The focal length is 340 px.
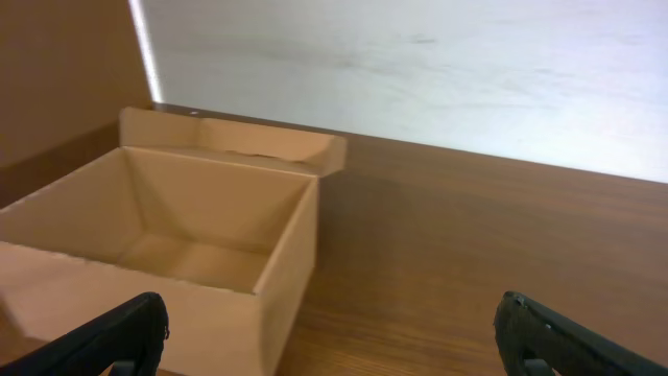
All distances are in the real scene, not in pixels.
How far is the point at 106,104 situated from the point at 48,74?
10.8 centimetres

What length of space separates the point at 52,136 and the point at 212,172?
0.401 meters

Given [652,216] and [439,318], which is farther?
[652,216]

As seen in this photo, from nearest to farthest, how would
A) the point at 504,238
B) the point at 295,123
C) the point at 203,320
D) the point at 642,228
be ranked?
the point at 203,320
the point at 504,238
the point at 642,228
the point at 295,123

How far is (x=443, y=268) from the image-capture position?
0.343m

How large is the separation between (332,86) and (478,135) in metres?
0.267

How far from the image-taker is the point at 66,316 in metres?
0.226

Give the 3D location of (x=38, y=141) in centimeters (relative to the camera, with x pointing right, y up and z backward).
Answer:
(-44.7, 7.1, -50.3)

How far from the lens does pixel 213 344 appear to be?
8.00 inches

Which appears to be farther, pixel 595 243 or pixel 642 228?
pixel 642 228

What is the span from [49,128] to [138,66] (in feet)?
0.696

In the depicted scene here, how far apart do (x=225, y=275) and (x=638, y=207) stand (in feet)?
1.792

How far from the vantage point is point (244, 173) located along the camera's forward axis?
299 millimetres

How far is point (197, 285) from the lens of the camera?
0.180m

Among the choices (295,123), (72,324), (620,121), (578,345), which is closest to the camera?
(578,345)

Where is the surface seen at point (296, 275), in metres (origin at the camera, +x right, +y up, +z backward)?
(-0.030, -0.066, -0.262)

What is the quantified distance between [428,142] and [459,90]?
103 mm

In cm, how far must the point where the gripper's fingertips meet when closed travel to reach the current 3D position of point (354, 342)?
19.4

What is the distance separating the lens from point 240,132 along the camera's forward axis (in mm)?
431

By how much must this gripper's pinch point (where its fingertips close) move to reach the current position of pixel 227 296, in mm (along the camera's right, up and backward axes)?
(-56, -23, -83)

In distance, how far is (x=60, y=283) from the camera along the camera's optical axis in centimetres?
20.9

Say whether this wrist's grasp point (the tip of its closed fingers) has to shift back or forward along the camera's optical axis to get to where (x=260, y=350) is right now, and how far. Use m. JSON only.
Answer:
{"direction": "forward", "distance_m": 0.103}

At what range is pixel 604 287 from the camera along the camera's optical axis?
33.3 centimetres

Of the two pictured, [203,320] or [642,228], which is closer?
[203,320]

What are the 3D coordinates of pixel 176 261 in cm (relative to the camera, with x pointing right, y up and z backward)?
(-15.6, -7.1, -33.1)

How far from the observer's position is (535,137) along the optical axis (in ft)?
1.813

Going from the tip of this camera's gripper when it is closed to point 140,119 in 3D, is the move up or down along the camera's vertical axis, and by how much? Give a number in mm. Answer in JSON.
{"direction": "up", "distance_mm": 102}
